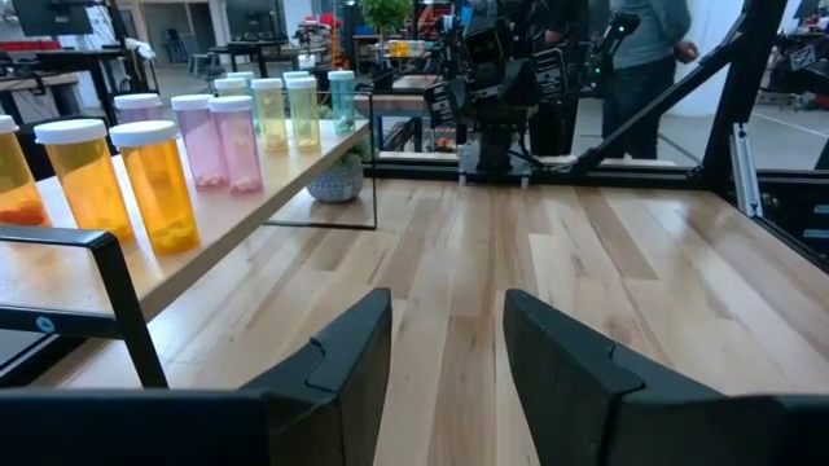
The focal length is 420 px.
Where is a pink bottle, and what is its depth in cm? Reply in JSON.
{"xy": [231, 109], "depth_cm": 26.5}
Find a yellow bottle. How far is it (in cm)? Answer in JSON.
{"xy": [143, 137], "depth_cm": 18.1}
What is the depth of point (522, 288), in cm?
44.2
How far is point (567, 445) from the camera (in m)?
0.073
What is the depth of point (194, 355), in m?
0.353
